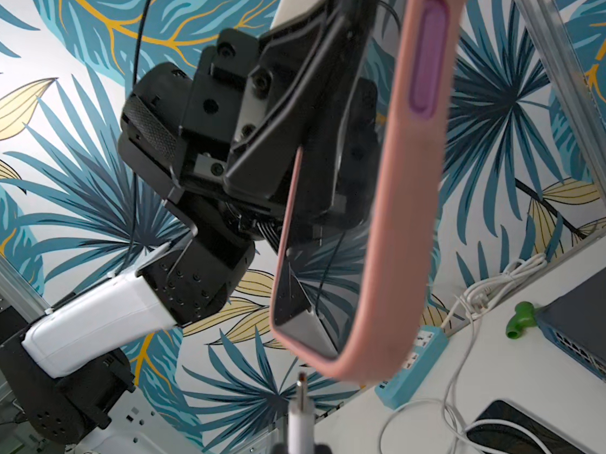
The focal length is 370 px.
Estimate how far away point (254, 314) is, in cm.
73.7
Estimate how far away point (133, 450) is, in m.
0.41
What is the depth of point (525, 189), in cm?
68.9
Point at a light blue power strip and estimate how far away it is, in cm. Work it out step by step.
Location: (395, 391)
Opposite edges: (384, 404), (441, 329)
Apparent size = sqrt((441 - 384)^2 + (404 - 329)^2) = 94 px
Physical size ≈ 16.3 cm
Depth = focal length * physical size / apparent size = 370 * 16.3 / 94 = 64.2 cm
